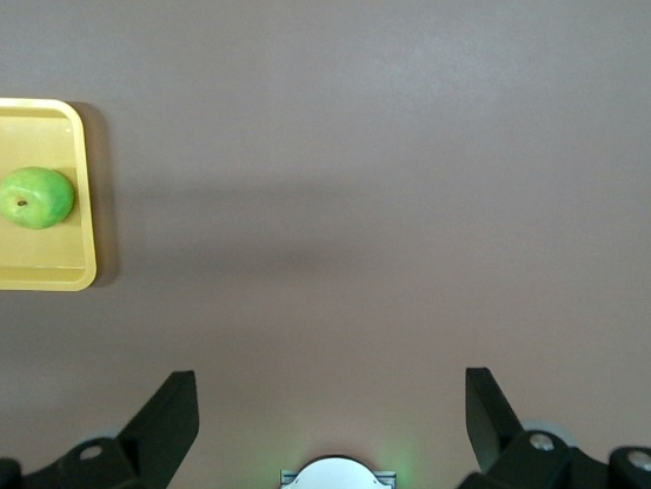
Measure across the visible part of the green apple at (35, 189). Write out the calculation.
True size ≈ 8.0 cm
Edge pixels: (35, 167), (35, 229)
Apparent size = 229 - 167 = 62 px
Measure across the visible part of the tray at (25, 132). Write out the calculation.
True size ≈ 26.4 cm
Edge pixels: (39, 99), (39, 289)
Apparent size = 289 - 99 = 190 px
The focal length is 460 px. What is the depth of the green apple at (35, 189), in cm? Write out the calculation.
Depth = focal length · true size / apparent size = 460 · 8.0 / 62 = 59.4 cm
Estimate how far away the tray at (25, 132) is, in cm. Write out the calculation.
Depth = focal length · true size / apparent size = 460 · 26.4 / 190 = 63.9 cm
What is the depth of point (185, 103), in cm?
61.5
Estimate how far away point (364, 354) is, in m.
0.694
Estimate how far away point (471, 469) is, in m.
0.739
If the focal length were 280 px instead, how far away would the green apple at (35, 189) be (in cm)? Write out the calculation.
Depth = focal length · true size / apparent size = 280 · 8.0 / 62 = 36.1 cm
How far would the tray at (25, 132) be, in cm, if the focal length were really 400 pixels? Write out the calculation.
Depth = focal length · true size / apparent size = 400 · 26.4 / 190 = 55.6 cm
